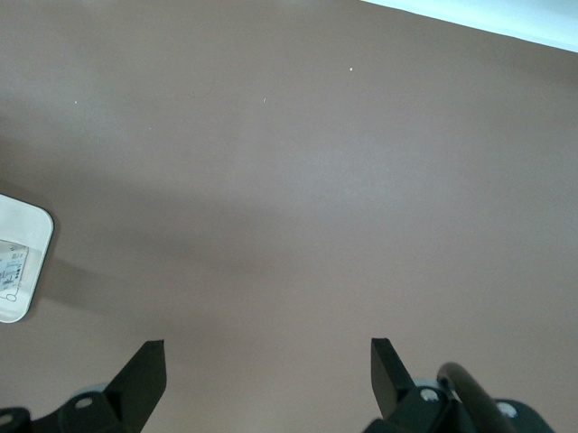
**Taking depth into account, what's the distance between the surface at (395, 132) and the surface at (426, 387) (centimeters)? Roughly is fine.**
approximately 56 centimetres

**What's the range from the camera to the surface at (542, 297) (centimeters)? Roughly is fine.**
approximately 63 centimetres

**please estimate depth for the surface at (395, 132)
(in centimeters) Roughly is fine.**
approximately 61 centimetres

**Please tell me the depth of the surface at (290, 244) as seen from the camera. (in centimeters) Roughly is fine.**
approximately 62 centimetres

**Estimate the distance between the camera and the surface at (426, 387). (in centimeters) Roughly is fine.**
approximately 11 centimetres

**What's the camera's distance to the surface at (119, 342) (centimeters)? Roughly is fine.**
approximately 64 centimetres

